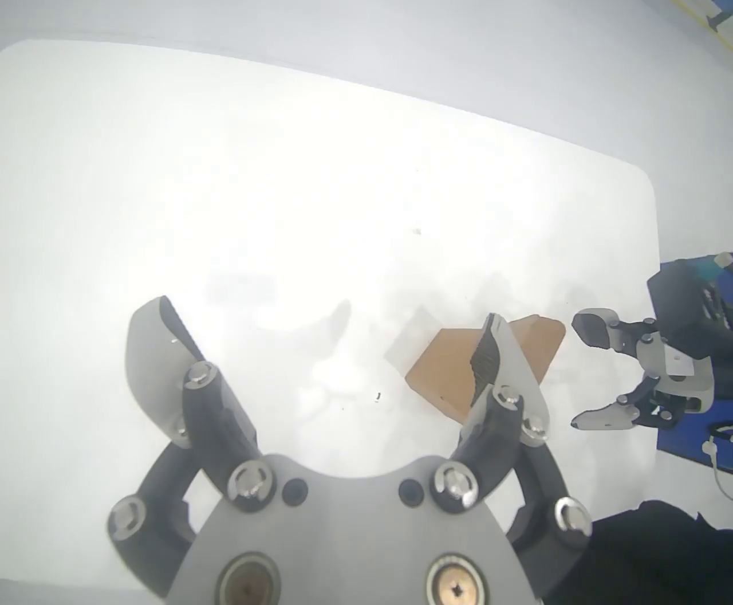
The distance between the lens and point (x=312, y=239) is 0.32 m.
The distance between the lens and point (x=529, y=503) is 0.07 m.
The distance between the lens and point (x=95, y=210) is 0.27 m.
